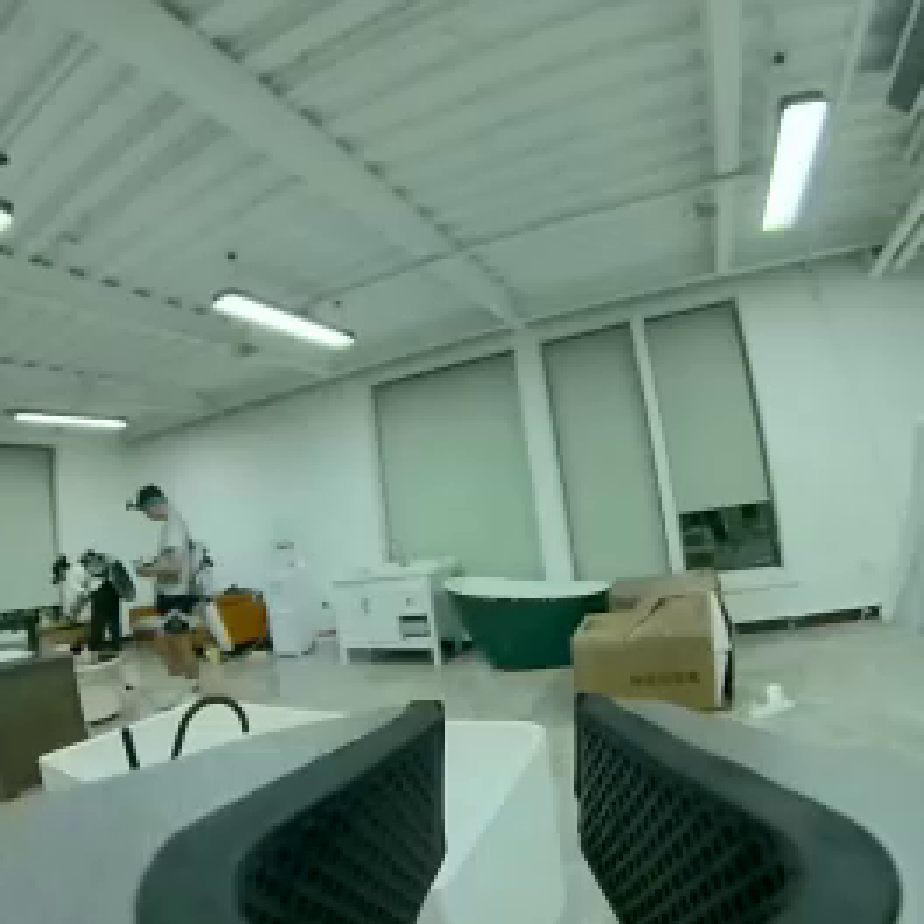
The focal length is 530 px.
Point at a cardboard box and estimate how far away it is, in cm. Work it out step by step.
Pixel: (652, 652)
Opposite edges: (572, 644), (733, 644)
Apparent span = 733 - 572 = 161 px
Actual span ~ 82.3 cm
Depth = focal length * actual span / apparent span = 530 * 82.3 / 161 = 270.9 cm
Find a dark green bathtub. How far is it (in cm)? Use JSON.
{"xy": [565, 614], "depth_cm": 356.2}
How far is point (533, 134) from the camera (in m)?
2.328
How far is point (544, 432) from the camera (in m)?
4.454
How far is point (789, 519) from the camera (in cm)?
372.4
